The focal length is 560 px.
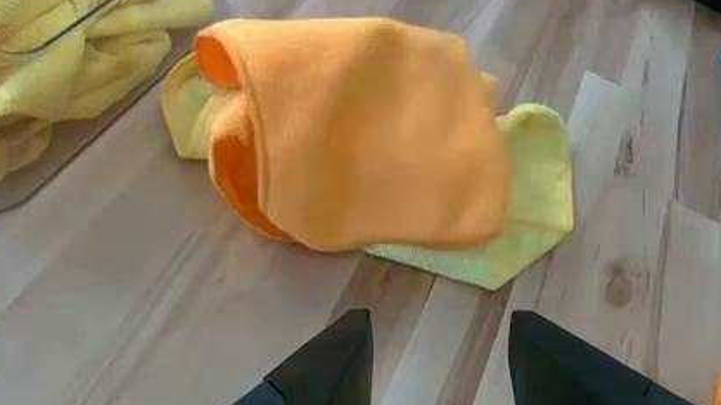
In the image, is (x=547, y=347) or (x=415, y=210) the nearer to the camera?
(x=547, y=347)

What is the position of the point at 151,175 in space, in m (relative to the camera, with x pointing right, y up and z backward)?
(-0.119, 0.015, -0.329)

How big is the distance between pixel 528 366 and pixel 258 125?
202 millimetres

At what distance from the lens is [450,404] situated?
282 millimetres

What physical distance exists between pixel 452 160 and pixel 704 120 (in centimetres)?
30.5

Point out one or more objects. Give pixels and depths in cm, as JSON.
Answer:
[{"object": "orange towel", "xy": [357, 132], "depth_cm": 29.1}, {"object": "yellow towel", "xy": [540, 173], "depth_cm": 38.3}]

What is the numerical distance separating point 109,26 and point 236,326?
18.8 centimetres

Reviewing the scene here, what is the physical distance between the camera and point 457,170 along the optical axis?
304mm

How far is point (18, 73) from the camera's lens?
27.3 centimetres

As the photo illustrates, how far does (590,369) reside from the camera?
0.248 ft

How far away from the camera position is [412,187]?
301 millimetres

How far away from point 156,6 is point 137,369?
228 mm

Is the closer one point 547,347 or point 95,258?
point 547,347

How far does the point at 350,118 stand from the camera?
287 mm

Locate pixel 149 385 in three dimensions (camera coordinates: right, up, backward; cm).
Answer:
(-9.8, -8.5, -26.2)

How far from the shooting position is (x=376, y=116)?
0.292 metres

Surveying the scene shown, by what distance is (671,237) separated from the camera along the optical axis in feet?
1.255

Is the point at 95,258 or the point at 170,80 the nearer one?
the point at 95,258
